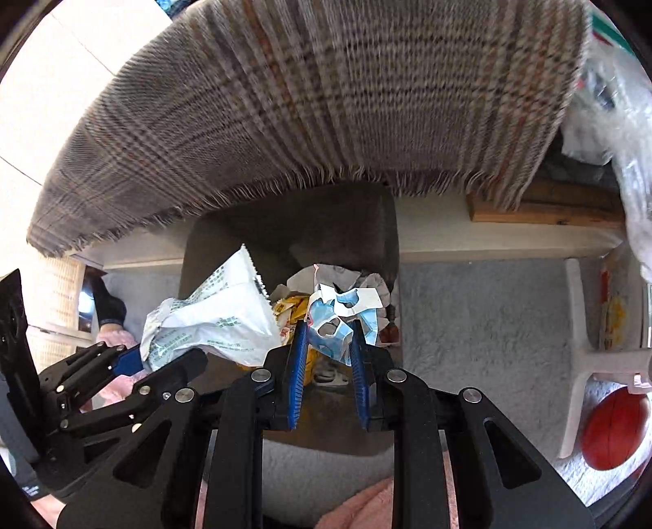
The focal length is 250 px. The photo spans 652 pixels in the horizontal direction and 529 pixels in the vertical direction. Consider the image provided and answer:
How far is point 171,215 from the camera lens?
0.218 metres

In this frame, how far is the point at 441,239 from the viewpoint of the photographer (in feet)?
1.077

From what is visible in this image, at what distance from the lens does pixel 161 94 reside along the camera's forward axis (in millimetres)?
84

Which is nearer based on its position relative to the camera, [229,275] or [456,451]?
[456,451]

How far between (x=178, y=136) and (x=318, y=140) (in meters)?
0.086

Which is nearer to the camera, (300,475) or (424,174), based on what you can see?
(424,174)

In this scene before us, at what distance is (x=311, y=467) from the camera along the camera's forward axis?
0.317m

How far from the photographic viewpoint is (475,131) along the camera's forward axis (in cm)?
9.9

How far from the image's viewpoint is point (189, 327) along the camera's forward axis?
0.123m

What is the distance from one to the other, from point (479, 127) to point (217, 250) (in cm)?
21.3

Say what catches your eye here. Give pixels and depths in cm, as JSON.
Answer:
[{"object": "blue scrap", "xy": [332, 322], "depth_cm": 12.6}]

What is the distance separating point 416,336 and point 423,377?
0.063 meters

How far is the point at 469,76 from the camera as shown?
0.070 m

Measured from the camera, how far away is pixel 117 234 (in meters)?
0.251

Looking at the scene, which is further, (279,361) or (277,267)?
(277,267)

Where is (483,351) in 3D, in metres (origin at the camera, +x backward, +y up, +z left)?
(-0.301, -0.123, -0.233)

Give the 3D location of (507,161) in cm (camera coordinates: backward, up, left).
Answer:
(-10.8, 6.2, -10.7)

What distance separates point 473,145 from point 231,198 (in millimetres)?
184
